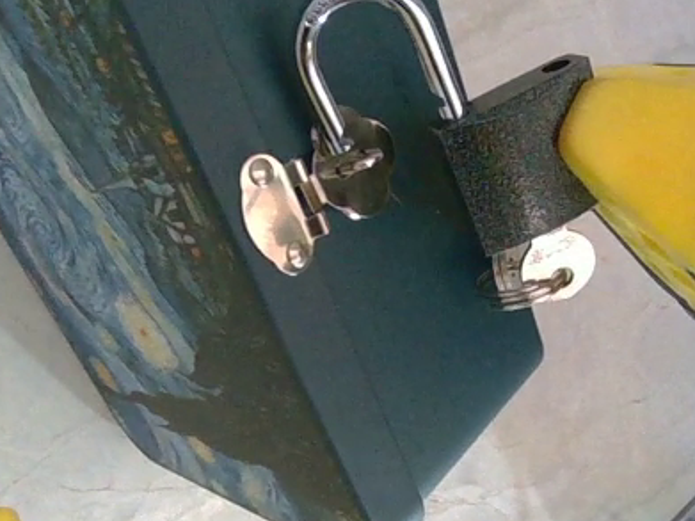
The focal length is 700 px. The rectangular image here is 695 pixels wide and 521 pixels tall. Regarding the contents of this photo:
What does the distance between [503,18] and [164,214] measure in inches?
11.43

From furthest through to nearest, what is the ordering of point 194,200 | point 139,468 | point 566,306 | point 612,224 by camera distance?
1. point 566,306
2. point 139,468
3. point 612,224
4. point 194,200

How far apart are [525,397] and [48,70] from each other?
0.329 metres

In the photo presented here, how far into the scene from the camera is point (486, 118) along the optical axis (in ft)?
0.422

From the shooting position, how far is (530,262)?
0.145 meters

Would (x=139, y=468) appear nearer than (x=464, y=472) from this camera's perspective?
Yes

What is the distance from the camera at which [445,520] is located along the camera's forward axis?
1.172 ft

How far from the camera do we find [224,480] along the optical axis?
194 mm

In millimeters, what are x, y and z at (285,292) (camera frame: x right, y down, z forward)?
(-11, 6, 129)

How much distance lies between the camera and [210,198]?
0.120m

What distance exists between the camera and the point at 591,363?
44.2 centimetres

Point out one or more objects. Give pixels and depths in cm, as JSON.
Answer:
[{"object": "padlock", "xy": [512, 185], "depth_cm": 13.4}]

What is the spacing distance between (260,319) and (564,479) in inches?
14.14

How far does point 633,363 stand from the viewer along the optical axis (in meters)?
0.479

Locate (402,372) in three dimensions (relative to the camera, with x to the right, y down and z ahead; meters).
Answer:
(0.012, 0.024, 0.152)

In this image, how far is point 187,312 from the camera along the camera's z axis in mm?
149

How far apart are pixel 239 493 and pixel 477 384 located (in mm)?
73

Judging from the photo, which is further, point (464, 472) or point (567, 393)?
point (567, 393)
